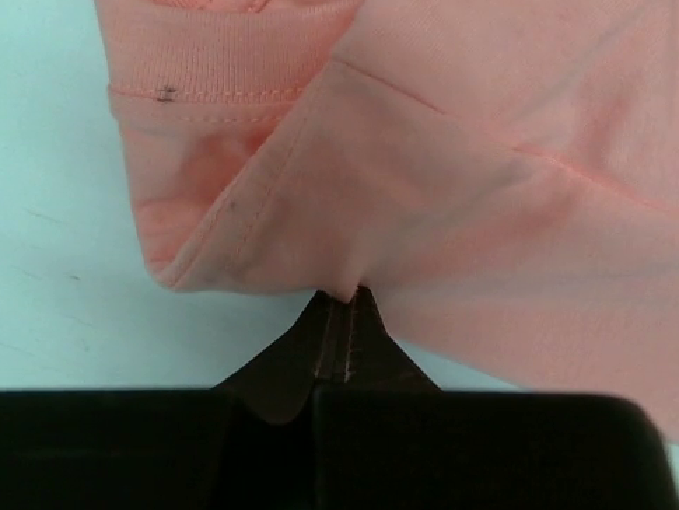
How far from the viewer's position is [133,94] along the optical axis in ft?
0.424

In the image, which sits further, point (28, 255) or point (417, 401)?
point (28, 255)

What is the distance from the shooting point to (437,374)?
0.526ft

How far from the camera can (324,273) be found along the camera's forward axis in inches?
5.75

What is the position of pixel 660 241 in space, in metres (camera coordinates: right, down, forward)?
(0.084, -0.003, 0.140)

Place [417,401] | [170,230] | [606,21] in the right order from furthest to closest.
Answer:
[170,230] → [606,21] → [417,401]

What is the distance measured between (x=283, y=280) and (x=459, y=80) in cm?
6.8

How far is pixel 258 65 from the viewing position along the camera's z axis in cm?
12.8

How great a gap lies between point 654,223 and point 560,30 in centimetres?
5.6

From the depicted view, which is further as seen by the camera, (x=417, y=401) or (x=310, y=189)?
(x=310, y=189)

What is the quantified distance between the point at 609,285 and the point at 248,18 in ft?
0.378

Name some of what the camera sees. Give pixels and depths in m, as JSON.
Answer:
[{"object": "pink t-shirt", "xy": [545, 77], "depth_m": 0.127}]

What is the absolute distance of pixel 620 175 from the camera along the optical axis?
13.5 cm

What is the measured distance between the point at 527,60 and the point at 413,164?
3.6 cm

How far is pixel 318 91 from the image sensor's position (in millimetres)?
131

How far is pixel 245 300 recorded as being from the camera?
155mm

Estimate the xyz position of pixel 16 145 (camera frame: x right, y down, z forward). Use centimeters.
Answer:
(-8.3, -2.8, 14.3)

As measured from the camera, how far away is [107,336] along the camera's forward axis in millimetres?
163
